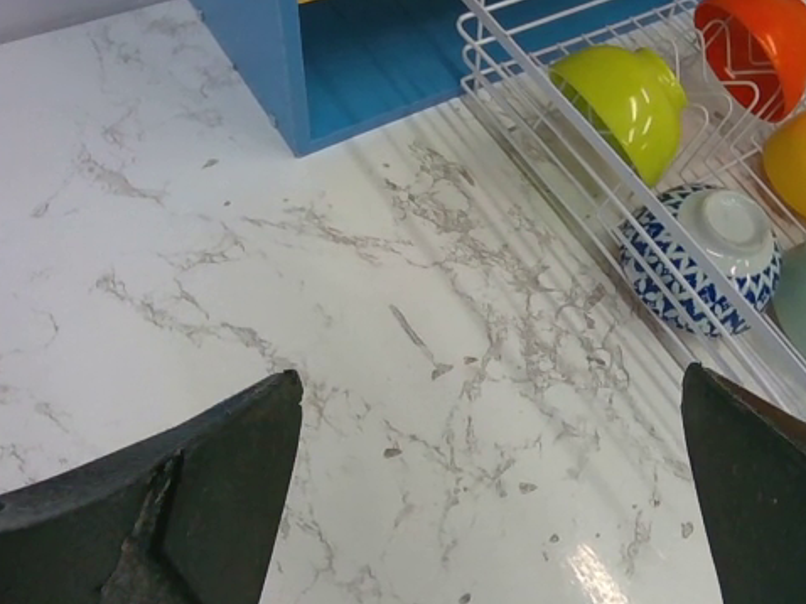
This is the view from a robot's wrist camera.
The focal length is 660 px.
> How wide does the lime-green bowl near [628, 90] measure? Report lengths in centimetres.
roughly 8.9 centimetres
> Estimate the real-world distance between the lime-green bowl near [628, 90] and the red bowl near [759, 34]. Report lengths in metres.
Approximately 0.124 metres.
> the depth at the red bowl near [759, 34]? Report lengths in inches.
18.4 inches.
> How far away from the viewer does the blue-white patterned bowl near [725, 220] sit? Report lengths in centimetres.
43.1 centimetres.
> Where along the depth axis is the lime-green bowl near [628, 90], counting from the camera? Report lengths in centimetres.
42.4 centimetres or so.
